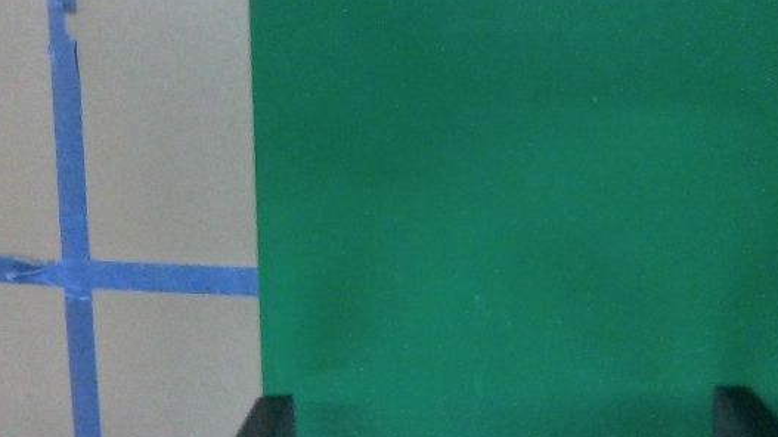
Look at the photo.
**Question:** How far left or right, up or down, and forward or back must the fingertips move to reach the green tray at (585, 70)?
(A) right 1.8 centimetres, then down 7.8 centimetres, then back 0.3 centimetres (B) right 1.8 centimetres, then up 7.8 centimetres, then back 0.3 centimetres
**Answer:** (B) right 1.8 centimetres, then up 7.8 centimetres, then back 0.3 centimetres

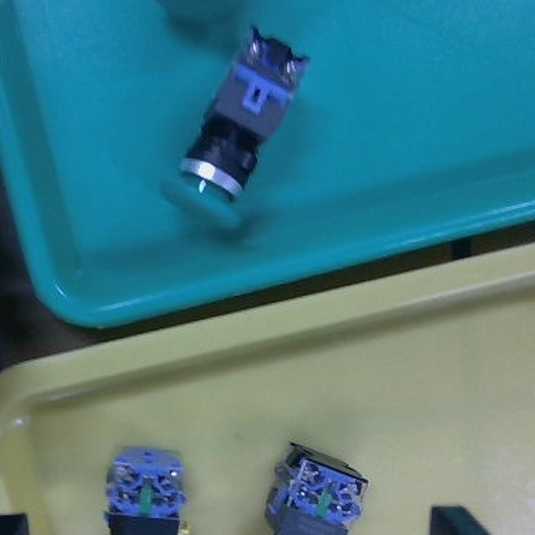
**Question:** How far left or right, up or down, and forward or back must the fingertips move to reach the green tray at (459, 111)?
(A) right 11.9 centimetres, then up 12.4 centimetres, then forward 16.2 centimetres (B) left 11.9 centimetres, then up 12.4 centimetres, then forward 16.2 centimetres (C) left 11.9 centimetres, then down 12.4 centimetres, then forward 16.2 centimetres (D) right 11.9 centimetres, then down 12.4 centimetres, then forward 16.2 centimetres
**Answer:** (A) right 11.9 centimetres, then up 12.4 centimetres, then forward 16.2 centimetres

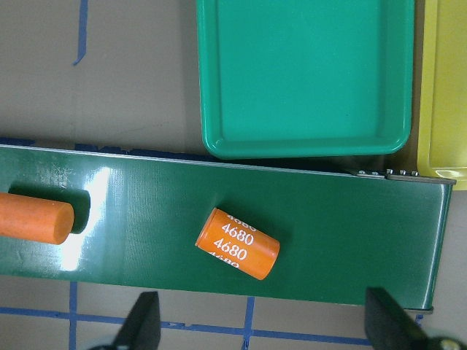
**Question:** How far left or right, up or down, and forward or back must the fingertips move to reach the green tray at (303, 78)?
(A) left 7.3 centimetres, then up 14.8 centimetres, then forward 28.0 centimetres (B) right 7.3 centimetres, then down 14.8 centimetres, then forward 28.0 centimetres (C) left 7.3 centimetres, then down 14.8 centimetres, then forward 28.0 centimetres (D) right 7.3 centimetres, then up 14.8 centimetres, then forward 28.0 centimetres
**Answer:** (D) right 7.3 centimetres, then up 14.8 centimetres, then forward 28.0 centimetres

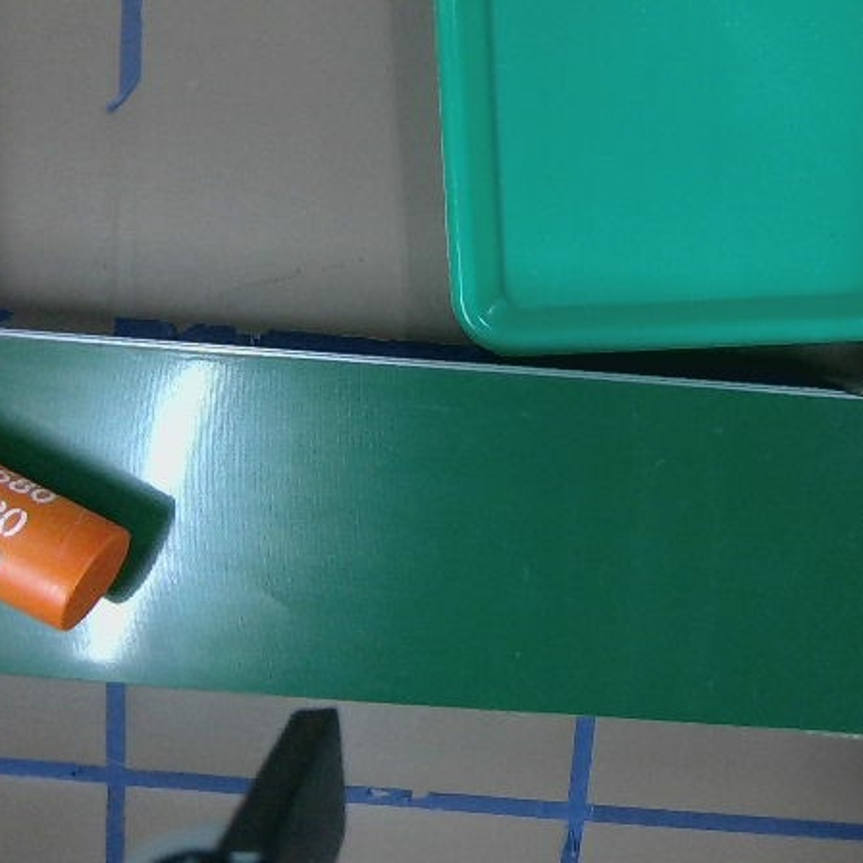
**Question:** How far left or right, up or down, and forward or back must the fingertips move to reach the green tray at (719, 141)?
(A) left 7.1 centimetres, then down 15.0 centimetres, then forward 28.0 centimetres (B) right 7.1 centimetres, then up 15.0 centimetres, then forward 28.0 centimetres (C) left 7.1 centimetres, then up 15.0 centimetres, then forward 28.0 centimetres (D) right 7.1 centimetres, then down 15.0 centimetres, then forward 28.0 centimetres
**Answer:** (B) right 7.1 centimetres, then up 15.0 centimetres, then forward 28.0 centimetres

